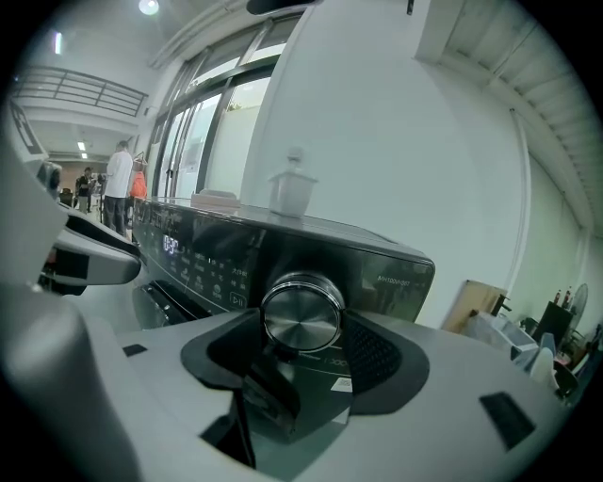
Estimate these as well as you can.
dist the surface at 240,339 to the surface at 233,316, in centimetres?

1.4 cm.

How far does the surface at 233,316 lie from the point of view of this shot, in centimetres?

7.5 cm.

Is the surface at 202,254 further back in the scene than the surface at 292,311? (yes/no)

Yes.

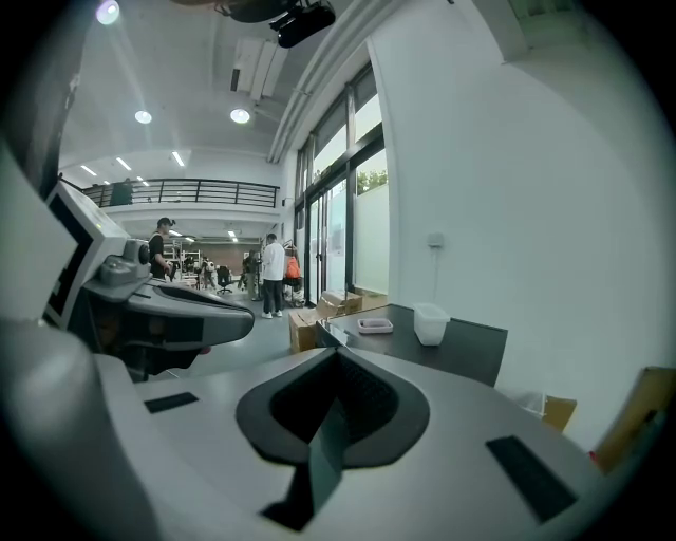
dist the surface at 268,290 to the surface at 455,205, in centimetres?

297.1 cm.

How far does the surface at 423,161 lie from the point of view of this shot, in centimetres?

94.4 cm.

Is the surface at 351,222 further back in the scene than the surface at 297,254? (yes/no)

No.

